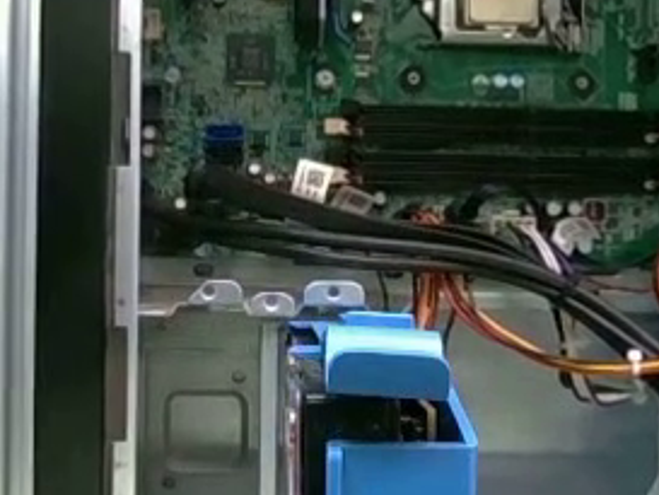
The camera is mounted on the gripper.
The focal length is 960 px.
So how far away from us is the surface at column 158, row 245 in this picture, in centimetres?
40.3 centimetres
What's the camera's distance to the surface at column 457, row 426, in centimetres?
13.1 centimetres
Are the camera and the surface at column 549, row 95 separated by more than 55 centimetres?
No
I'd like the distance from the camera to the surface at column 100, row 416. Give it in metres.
0.253 metres
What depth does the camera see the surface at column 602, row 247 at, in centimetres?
42.3 centimetres
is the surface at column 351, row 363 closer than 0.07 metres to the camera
No
